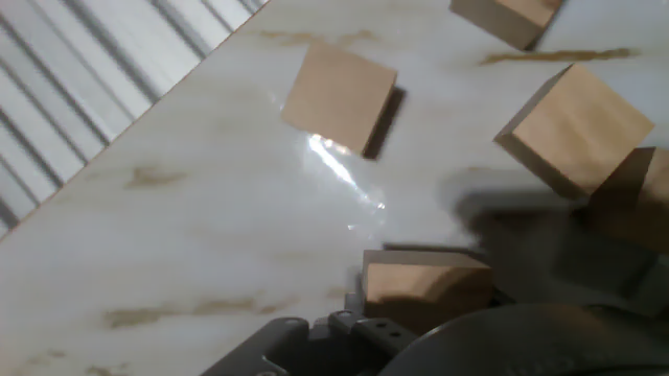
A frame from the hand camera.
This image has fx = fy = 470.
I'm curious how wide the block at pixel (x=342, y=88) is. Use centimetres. To grasp the block at pixel (x=342, y=88), the gripper must open about 4.8 cm.
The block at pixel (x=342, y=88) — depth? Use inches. Along the camera's viewing axis, the block at pixel (x=342, y=88) is 9.7 in out.
